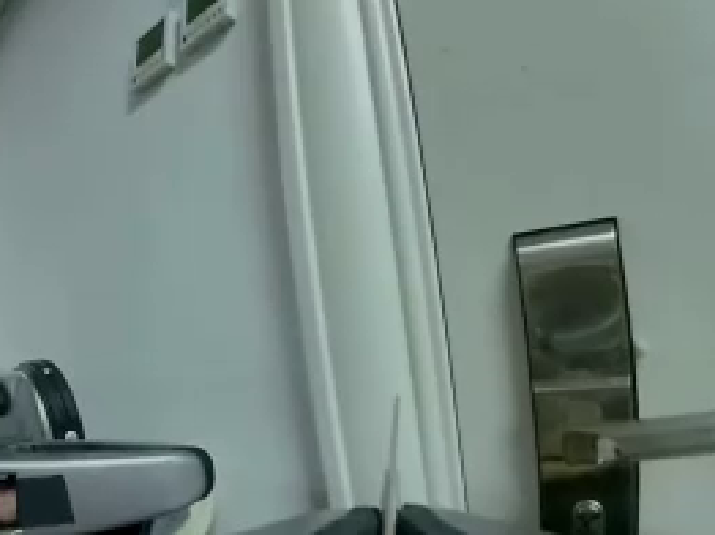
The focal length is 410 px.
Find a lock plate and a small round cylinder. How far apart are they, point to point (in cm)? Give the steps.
Lock plate: pixel (571, 342), depth ≈ 25.3 cm
Small round cylinder: pixel (590, 519), depth ≈ 25.0 cm
Offset in the image plane ≈ 12.6 cm
Depth offset = 25.3 - 25.0 = 0.3 cm
Distance = √(offset in the image plane² + depth offset²) = √(12.6² + 0.3²) = 12.6 cm
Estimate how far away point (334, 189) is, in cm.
31.6
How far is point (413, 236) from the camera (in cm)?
30.8
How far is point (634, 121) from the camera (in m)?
0.232
